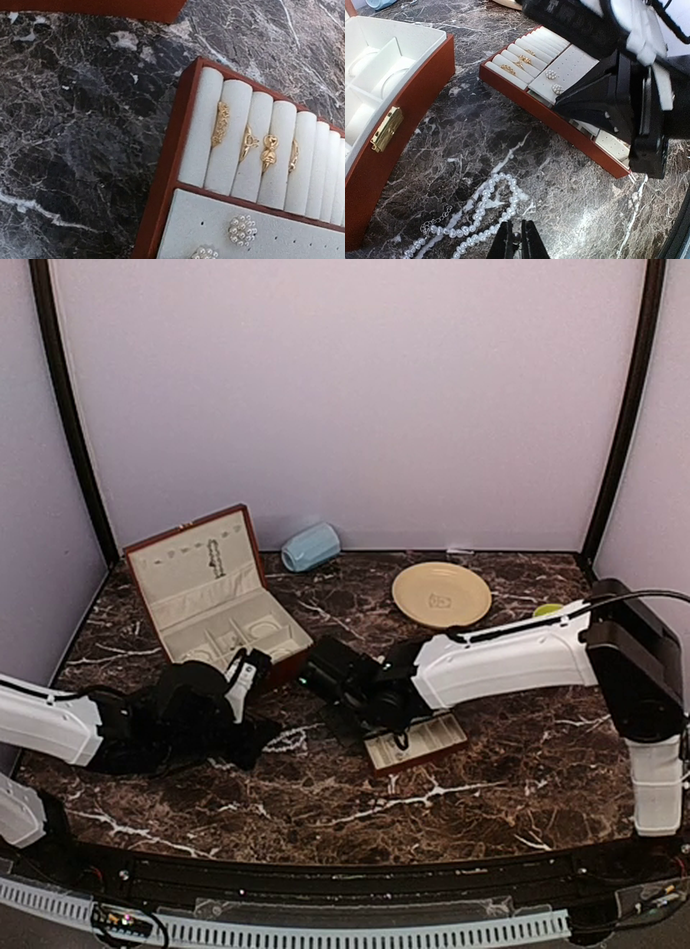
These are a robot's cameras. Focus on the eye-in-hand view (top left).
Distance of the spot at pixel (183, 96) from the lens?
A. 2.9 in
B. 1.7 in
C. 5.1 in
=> C.
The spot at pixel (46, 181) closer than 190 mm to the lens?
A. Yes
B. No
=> A.
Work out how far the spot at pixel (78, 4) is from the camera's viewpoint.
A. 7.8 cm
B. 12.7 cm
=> B.
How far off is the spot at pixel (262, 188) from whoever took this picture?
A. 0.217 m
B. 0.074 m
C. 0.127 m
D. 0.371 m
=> C.
